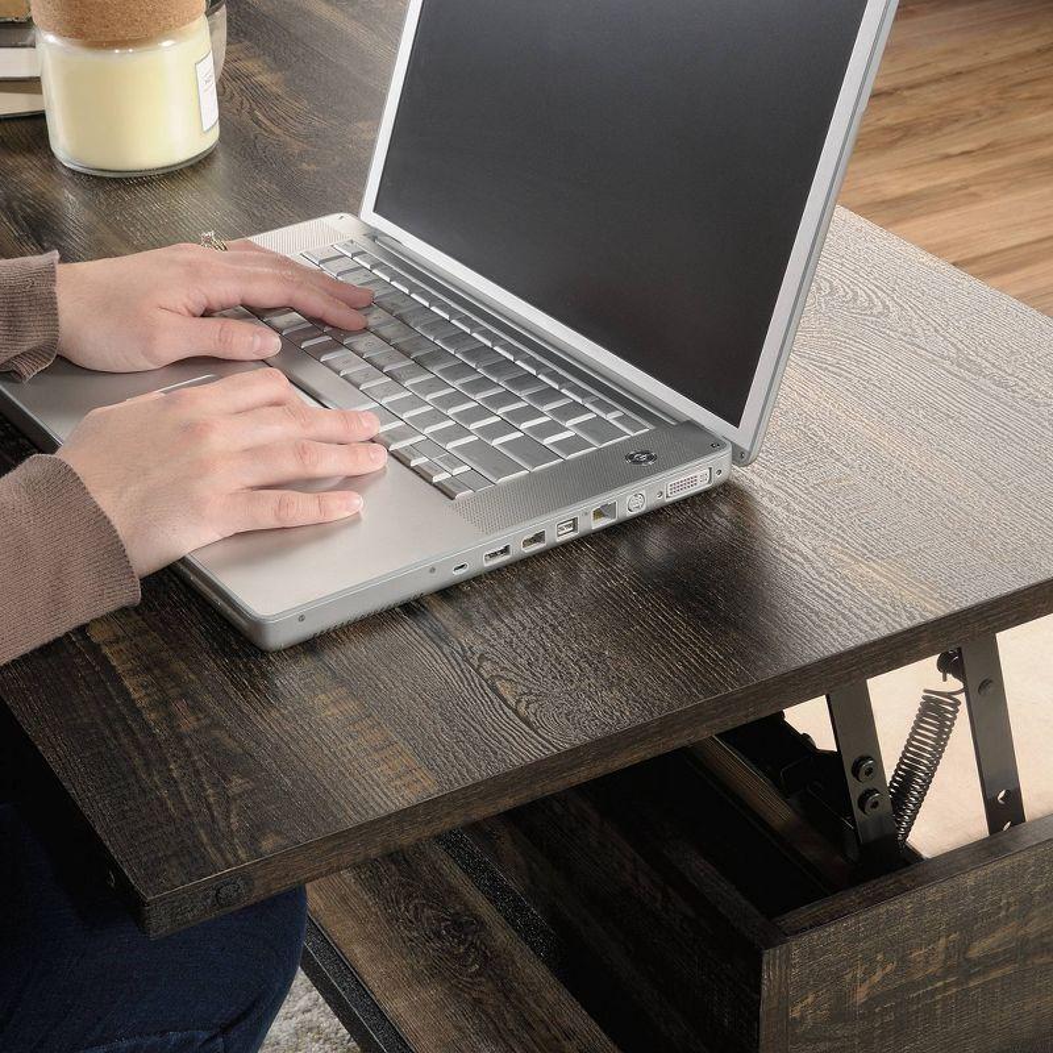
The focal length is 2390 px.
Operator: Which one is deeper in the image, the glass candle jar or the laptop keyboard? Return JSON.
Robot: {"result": "glass candle jar"}
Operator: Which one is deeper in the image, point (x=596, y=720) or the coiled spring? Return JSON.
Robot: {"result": "coiled spring"}
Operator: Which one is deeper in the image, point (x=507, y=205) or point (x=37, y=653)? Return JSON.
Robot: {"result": "point (x=507, y=205)"}
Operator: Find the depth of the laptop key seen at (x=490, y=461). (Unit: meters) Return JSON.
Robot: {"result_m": 1.161}
